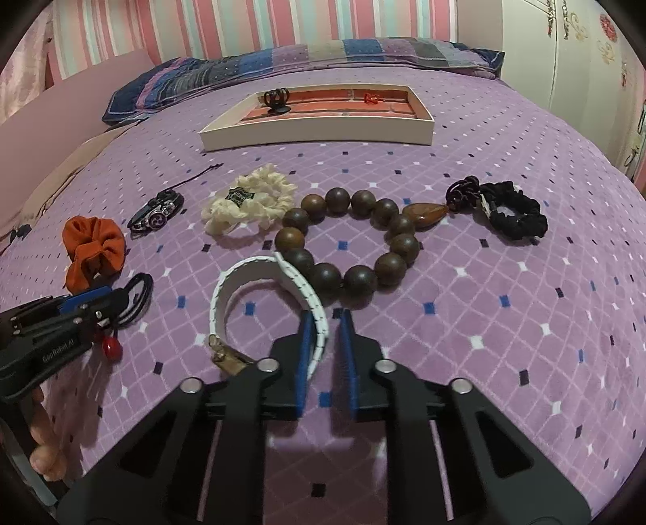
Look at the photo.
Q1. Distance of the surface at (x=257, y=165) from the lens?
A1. Approximately 27.2 cm.

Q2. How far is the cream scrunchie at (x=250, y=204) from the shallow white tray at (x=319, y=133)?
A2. Approximately 18.3 cm.

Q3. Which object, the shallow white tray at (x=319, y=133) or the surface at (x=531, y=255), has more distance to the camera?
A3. The shallow white tray at (x=319, y=133).

